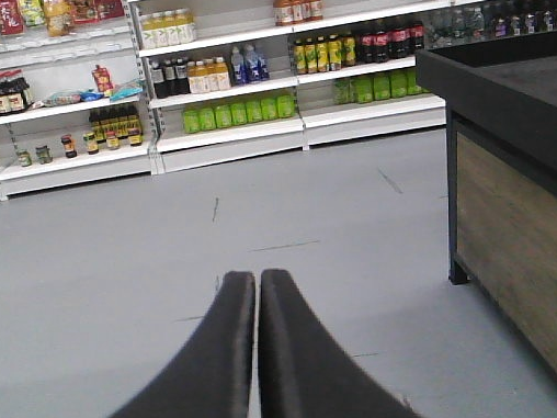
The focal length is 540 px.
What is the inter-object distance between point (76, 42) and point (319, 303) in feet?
7.853

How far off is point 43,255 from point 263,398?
8.254 ft

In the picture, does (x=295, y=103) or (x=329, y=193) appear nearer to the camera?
(x=329, y=193)

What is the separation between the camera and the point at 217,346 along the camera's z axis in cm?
8.6

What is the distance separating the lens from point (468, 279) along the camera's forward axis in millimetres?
1807

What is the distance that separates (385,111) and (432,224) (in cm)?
122.4

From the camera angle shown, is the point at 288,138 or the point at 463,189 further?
the point at 288,138

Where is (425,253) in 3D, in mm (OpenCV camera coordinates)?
(524, 160, 1983)

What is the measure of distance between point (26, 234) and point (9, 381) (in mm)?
1170

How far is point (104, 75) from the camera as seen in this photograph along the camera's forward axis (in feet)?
10.775

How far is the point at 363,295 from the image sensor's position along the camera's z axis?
1801mm

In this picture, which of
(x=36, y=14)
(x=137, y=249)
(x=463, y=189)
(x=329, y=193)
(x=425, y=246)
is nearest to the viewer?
(x=463, y=189)

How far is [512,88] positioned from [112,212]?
2142 millimetres

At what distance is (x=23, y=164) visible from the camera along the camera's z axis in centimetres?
321.9

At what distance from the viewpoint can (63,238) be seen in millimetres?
2532

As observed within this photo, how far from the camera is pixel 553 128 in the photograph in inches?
37.97

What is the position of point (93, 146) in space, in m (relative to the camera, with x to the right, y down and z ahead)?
(-1.116, -0.376, 3.215)

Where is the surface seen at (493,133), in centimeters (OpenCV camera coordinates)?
(51.5, -18.2, 132.4)

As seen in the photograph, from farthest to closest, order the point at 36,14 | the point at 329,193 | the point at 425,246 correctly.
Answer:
the point at 36,14, the point at 329,193, the point at 425,246

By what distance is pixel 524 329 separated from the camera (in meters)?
1.351

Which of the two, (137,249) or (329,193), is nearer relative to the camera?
(137,249)

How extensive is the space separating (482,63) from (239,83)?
183.6cm

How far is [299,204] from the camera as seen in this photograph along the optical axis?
252.9 cm
